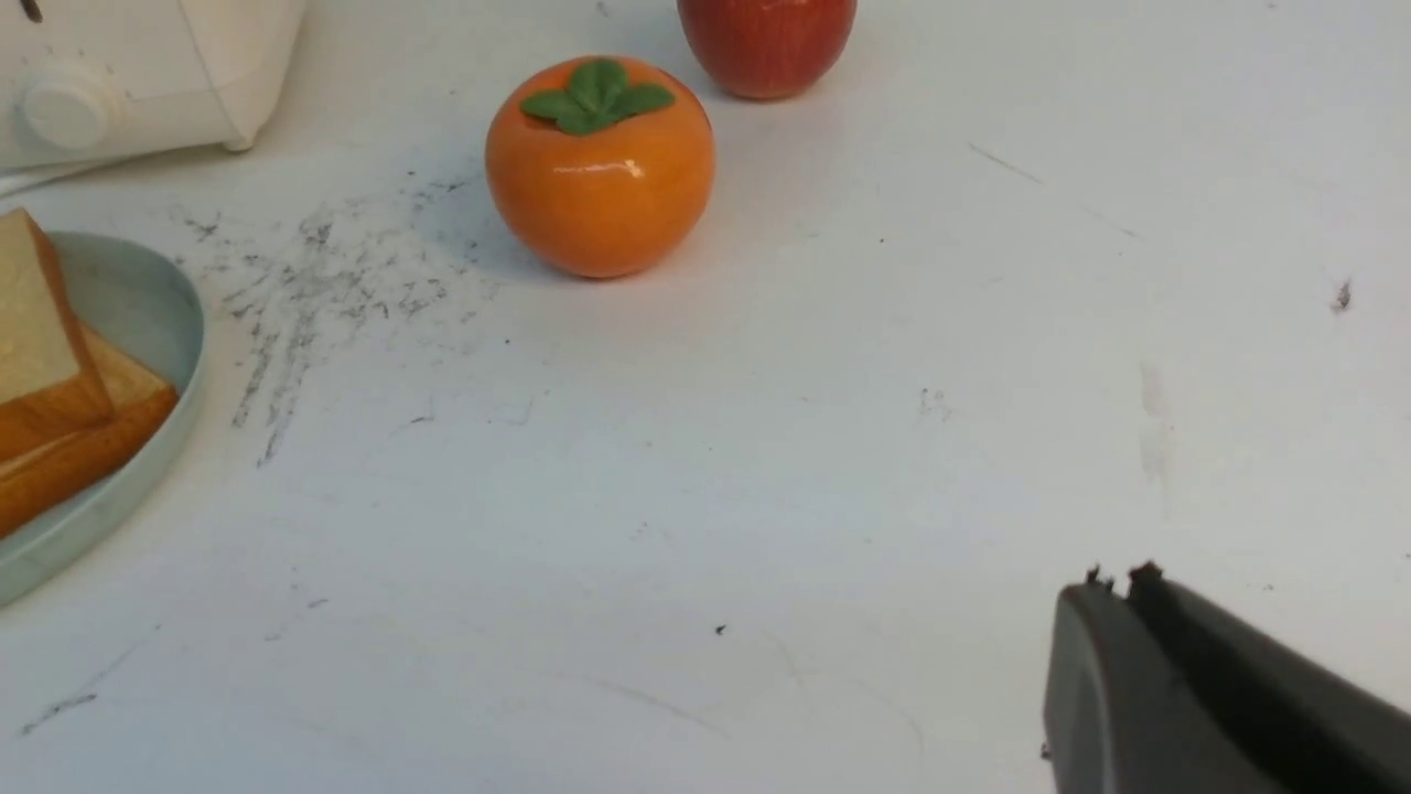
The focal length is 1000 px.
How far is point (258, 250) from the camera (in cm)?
39.3
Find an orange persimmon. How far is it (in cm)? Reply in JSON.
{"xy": [600, 139], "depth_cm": 33.0}
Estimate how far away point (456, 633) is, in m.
0.261
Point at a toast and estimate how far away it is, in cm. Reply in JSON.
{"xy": [56, 404], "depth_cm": 28.1}
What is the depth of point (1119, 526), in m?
0.278
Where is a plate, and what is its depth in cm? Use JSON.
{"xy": [135, 299], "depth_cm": 36.0}
